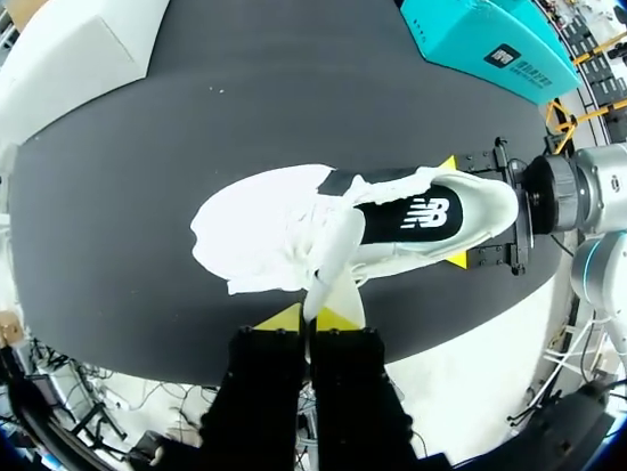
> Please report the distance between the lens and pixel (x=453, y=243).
It's about 20.6 centimetres away.
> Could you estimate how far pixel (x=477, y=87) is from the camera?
The camera is 28.0 centimetres from pixel (x=477, y=87).
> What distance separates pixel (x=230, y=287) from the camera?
About 22.8 centimetres from the camera.
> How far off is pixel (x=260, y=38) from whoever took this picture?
22.9 centimetres from the camera.
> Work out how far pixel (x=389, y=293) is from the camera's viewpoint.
Roughly 25.9 centimetres.
